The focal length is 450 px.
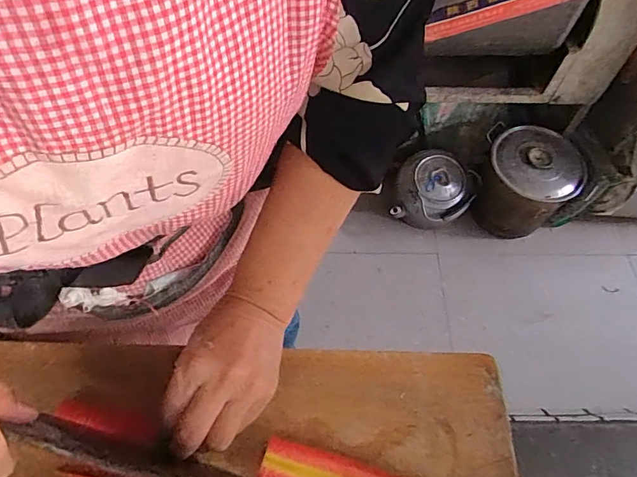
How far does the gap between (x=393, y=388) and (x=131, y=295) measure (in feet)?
0.785

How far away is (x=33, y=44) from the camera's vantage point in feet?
0.439

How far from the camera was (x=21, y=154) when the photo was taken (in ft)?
0.550

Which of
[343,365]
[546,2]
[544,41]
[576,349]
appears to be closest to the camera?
[343,365]

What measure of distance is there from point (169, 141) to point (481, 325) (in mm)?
1236

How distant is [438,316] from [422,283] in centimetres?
10.9

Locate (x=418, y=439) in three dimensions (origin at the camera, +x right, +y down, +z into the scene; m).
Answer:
(0.087, 0.172, 0.399)

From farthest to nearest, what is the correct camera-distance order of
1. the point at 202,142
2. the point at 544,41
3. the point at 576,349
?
the point at 576,349
the point at 544,41
the point at 202,142

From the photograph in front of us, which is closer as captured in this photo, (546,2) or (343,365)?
(343,365)

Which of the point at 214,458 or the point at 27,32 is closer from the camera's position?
the point at 27,32

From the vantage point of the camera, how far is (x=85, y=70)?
14.8 cm

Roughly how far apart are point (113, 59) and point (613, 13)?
48.10 inches

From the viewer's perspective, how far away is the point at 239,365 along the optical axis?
0.335 m

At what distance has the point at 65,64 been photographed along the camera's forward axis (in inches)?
5.61

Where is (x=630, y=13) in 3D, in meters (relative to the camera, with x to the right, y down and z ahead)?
(0.709, -0.512, 0.986)

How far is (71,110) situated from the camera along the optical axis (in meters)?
0.156

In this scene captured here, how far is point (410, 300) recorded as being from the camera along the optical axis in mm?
1366

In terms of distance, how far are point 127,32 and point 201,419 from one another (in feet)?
0.860

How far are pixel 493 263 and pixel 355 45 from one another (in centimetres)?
148.9

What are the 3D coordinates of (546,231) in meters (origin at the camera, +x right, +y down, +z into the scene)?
(0.781, -0.026, 1.536)

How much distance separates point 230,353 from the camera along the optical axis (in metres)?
0.337

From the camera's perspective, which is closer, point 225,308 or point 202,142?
point 202,142

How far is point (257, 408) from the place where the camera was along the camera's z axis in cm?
35.5
